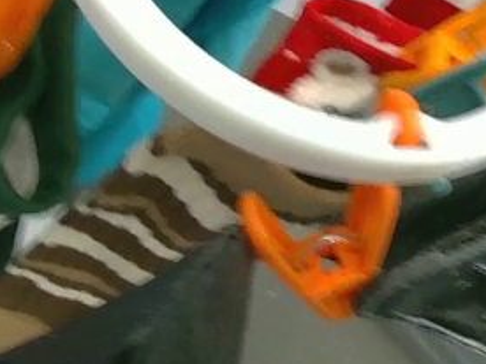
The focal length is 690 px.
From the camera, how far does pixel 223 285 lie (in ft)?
0.41

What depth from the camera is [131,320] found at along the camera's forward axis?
0.10 metres

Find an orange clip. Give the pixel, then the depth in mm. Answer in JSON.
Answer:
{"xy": [312, 257], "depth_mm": 161}

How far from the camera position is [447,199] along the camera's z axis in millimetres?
179

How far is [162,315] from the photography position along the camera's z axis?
98mm

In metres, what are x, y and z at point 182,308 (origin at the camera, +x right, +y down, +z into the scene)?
(-0.008, 0.018, 0.103)

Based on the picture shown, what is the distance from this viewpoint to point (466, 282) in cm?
18.1

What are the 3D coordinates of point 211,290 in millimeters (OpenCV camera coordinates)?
(-5, 18, 118)

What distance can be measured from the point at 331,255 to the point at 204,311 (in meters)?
0.06

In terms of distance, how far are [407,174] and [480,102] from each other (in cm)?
2.9

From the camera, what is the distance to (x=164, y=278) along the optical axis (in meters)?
0.11

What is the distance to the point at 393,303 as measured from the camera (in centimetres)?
17.2

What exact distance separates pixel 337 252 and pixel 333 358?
0.57 m

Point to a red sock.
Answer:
[363, 36]

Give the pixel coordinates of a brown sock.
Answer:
[136, 238]

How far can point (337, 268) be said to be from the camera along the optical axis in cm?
16.4

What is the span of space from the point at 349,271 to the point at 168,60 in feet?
0.21
